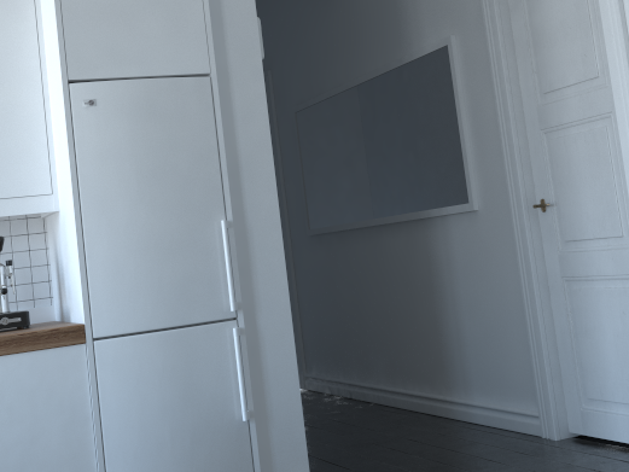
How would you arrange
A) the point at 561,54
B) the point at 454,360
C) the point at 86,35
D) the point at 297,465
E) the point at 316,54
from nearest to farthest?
the point at 86,35, the point at 297,465, the point at 561,54, the point at 454,360, the point at 316,54

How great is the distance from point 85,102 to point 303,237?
4.01m

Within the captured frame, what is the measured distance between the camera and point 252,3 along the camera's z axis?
4.48m

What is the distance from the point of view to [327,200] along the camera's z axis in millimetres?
7464

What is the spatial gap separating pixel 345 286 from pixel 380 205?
2.93 feet

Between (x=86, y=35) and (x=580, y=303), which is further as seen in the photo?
(x=580, y=303)

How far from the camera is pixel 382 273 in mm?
6841

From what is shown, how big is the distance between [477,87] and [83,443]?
2737 mm

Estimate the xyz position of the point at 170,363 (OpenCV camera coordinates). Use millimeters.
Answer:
(-552, 487, 4174)

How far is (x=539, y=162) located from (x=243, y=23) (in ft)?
5.51

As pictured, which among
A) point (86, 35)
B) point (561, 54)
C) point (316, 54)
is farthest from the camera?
point (316, 54)

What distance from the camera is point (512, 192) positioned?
530cm

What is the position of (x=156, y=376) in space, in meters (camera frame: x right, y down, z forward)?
(-0.60, 0.53, 4.15)

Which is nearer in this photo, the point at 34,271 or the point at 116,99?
the point at 116,99

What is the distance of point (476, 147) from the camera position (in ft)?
18.4

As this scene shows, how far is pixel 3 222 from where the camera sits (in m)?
4.66

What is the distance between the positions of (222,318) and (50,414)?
0.74m

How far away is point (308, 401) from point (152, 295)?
142 inches

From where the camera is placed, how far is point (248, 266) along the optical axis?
4416mm

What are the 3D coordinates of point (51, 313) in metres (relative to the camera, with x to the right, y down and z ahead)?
(-1.15, 0.33, 4.71)

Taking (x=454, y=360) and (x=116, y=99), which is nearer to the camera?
(x=116, y=99)

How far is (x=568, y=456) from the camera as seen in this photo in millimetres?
4852

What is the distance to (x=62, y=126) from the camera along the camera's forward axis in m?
4.17
